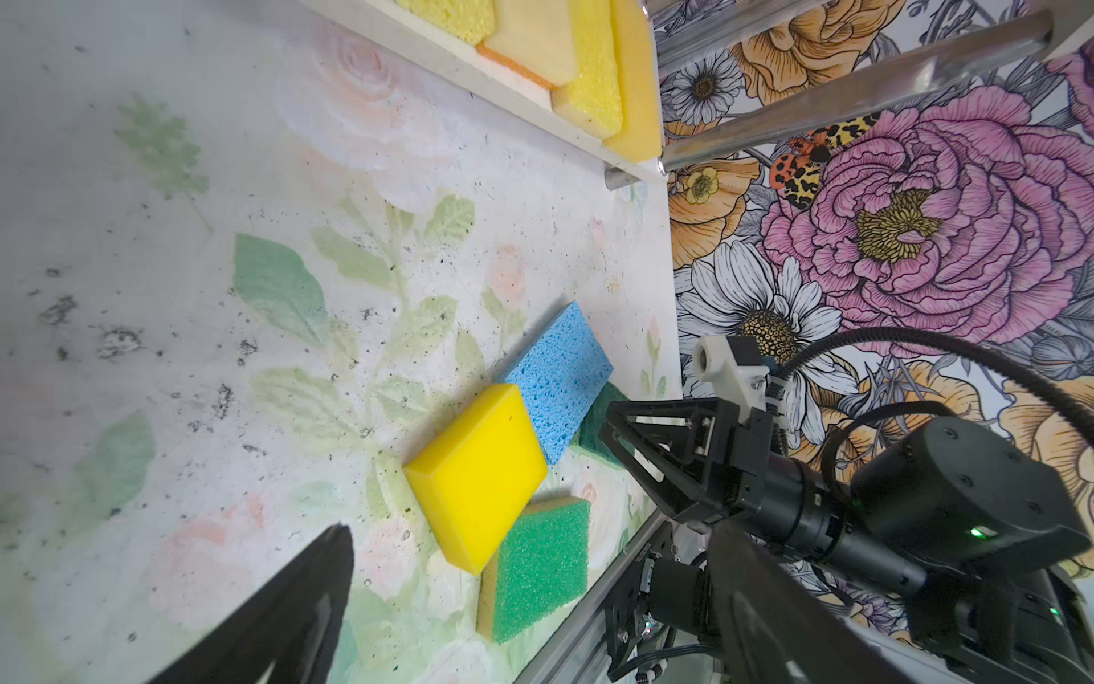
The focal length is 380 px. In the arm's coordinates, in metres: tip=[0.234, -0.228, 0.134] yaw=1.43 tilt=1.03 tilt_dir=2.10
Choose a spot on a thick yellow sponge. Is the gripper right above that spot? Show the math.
Thick yellow sponge: at (587, 103)
Spot straight below the gripper: (304, 467)
Gap right in the image ≈ 0.129 m
Gap up in the image ≈ 0.202 m
Image right, in the arm's axes = (cos(yaw), sin(yaw)) = (cos(1.43), sin(1.43)) = (0.140, 0.990)
Image up, in the arm's axes = (-sin(yaw), cos(yaw)) = (-0.990, 0.140)
Move = gap right · image right + gap up · image up = 0.129 · (0.140, 0.990) + 0.202 · (-0.990, 0.140) = (-0.182, 0.156) m
New position = tip + move = (0.234, -0.228) + (-0.182, 0.156) = (0.052, -0.072) m
Distance to move = √((-0.182)² + 0.156²) = 0.240 m
Lined up (within 0.02 m)? 0.240 ≥ 0.02, so no
